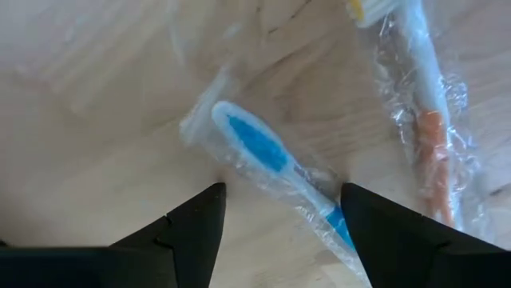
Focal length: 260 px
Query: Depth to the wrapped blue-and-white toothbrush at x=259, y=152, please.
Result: 104 mm
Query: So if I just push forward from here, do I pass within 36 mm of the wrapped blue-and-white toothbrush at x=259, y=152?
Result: Yes
